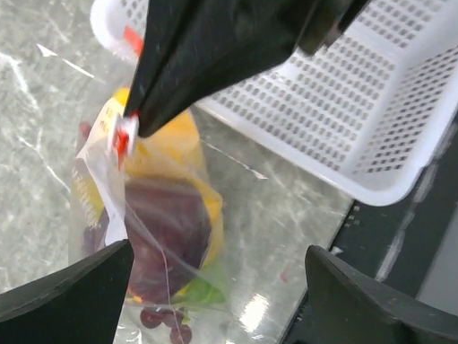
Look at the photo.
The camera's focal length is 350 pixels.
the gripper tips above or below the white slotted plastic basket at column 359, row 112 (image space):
below
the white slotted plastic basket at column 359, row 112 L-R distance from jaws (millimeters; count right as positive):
+164
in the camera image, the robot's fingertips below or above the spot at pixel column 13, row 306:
above
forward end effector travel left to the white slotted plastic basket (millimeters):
296
